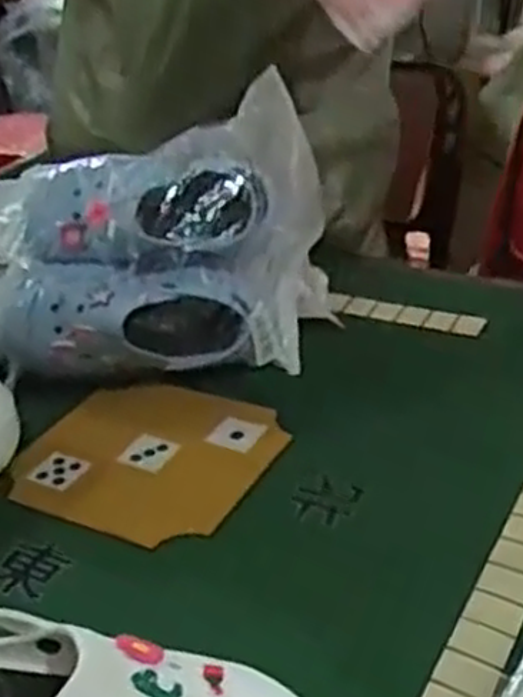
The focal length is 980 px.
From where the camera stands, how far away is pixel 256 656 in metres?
0.871

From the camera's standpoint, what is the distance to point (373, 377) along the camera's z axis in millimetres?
949

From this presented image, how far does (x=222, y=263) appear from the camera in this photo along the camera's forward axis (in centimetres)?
91.2

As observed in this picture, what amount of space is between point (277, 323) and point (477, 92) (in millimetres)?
1227

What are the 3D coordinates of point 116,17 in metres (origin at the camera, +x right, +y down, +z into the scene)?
(-0.171, -0.389, 1.171)

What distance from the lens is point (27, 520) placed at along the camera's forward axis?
2.655ft

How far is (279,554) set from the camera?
0.859 meters

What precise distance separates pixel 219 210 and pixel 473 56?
167.9 centimetres

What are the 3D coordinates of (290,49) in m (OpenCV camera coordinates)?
(0.033, -0.344, 1.153)

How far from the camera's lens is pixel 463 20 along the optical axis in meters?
2.373

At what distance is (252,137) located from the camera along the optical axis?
92.9 cm

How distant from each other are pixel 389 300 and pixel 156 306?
303 mm

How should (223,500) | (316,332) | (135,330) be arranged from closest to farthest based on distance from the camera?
(223,500), (135,330), (316,332)

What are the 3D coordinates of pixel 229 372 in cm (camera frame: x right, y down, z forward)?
(-3.1, 2.3, 94.8)

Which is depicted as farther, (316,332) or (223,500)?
(316,332)

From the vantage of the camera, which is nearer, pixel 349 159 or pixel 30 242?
pixel 30 242

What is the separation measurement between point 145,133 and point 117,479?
0.546 meters

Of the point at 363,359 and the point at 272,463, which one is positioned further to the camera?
the point at 363,359

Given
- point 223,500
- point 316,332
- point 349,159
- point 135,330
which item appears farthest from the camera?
point 349,159

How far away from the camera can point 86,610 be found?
2.394ft

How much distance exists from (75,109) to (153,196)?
1.396 feet

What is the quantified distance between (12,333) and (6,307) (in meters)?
0.024

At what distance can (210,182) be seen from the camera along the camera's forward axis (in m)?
0.903
